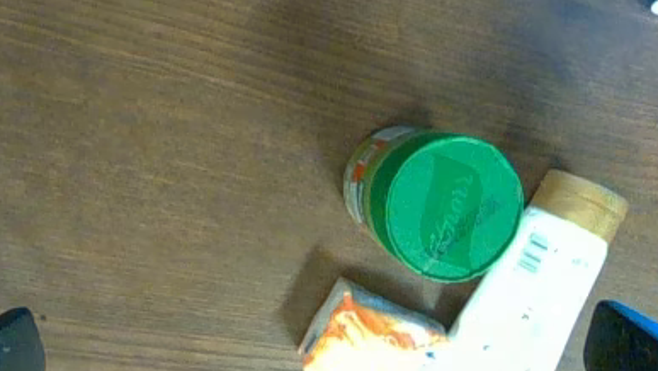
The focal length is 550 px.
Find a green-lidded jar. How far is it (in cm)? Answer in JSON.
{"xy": [431, 182], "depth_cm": 24.1}
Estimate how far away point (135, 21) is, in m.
0.29
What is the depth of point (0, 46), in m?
0.28
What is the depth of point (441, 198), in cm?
24.3
